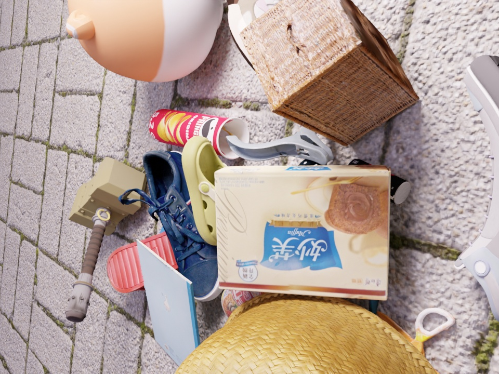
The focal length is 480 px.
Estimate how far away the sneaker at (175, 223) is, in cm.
84.0
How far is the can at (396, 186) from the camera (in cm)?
60.8
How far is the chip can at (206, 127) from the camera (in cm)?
87.1
